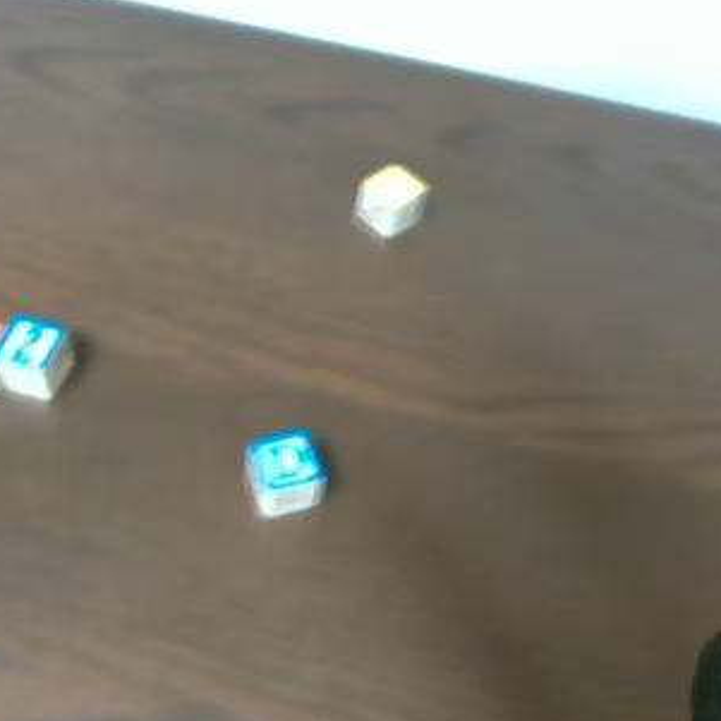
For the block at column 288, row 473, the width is 4 centimetres.
